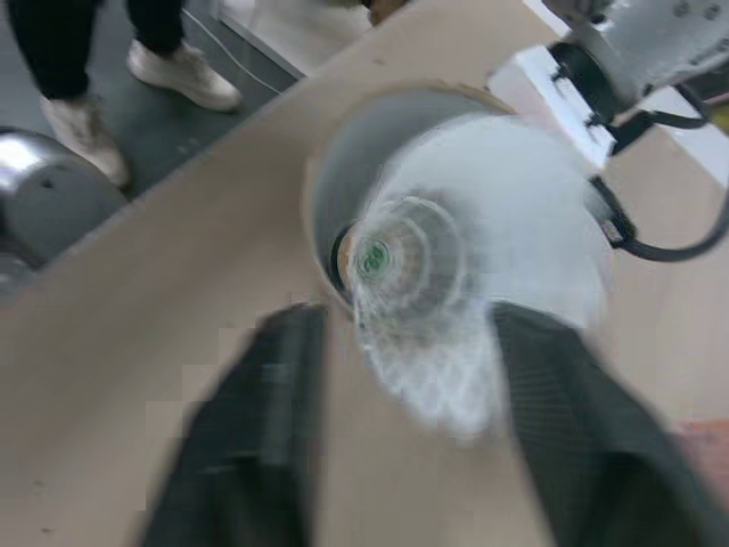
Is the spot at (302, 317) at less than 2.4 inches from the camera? No
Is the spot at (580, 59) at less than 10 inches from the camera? Yes
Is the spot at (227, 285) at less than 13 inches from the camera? Yes
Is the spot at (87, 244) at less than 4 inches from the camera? No
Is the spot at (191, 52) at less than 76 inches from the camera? Yes
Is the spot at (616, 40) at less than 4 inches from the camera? No
